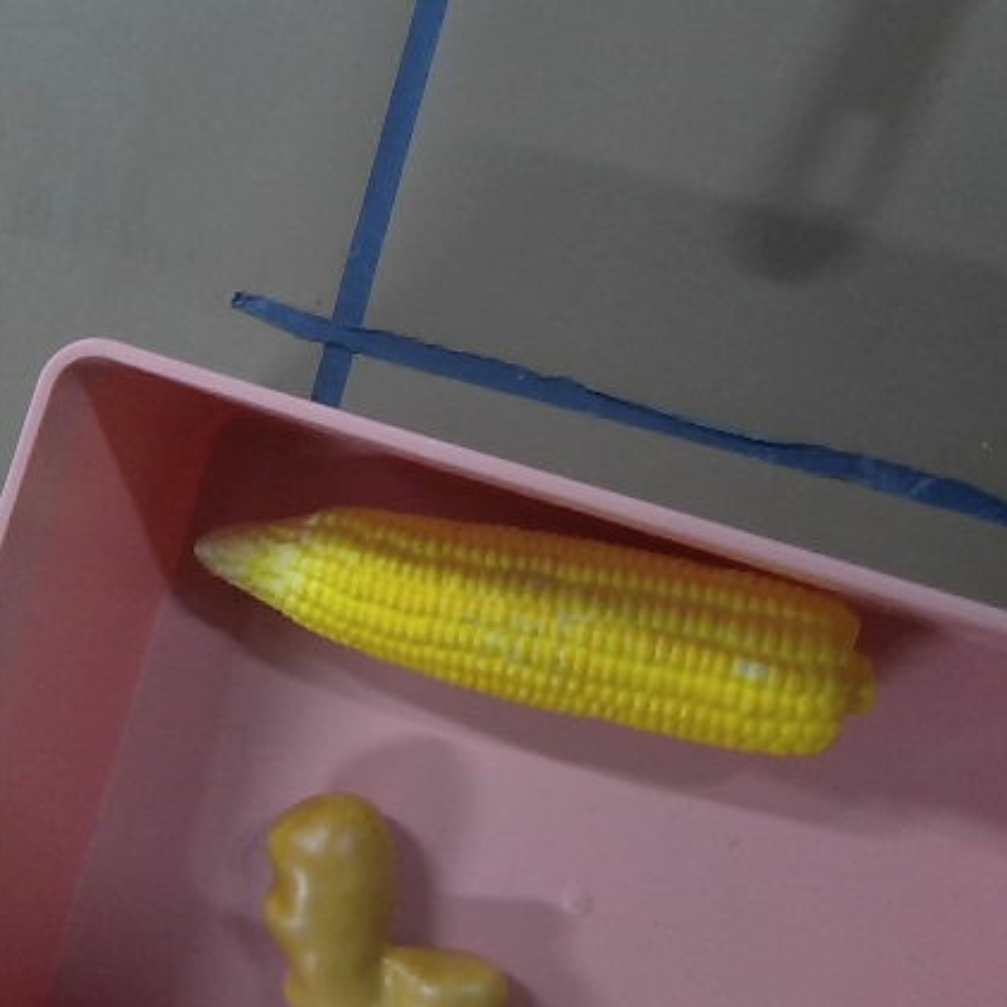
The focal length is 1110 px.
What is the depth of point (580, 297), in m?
0.34
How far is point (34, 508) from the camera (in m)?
0.27
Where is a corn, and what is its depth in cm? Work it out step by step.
Pixel: (723, 656)
Opposite edges: (197, 553), (873, 686)
Apparent size = sqrt((873 - 197)**2 + (686 - 553)**2) = 689 px
True size ~ 18.9 cm
Distance from the camera = focal length * true size / apparent size = 1110 * 18.9 / 689 = 30.4 cm
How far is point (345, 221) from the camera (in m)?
0.35
